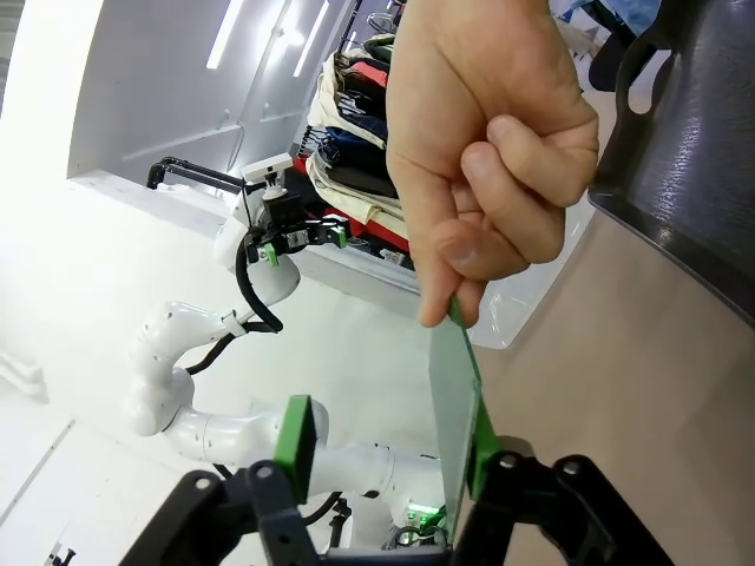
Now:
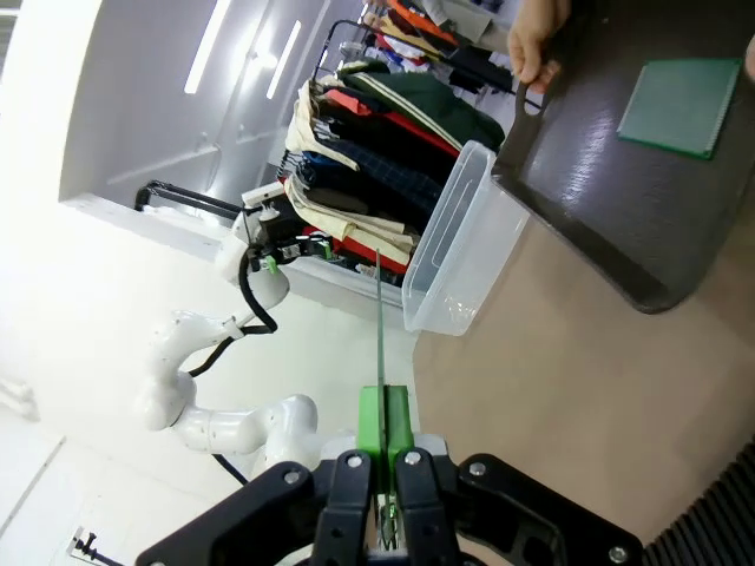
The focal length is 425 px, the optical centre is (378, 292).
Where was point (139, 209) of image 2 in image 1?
[153, 186]
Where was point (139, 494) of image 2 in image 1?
[147, 481]
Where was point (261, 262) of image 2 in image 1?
[259, 251]
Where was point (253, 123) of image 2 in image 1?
[278, 101]
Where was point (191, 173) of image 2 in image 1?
[212, 151]
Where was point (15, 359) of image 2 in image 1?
[25, 339]
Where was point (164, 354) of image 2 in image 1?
[155, 351]
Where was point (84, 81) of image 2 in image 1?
[95, 54]
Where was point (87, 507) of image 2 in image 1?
[94, 492]
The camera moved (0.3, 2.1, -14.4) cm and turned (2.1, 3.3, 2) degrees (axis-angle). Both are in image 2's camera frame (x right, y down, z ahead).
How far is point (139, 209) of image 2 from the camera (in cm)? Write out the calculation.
In image 1: (153, 186)
Lens distortion: too large to triangulate
Estimated depth: about 207.5 cm
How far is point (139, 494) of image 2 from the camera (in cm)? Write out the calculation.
In image 1: (147, 481)
Lens distortion: too large to triangulate
Estimated depth: about 250.8 cm
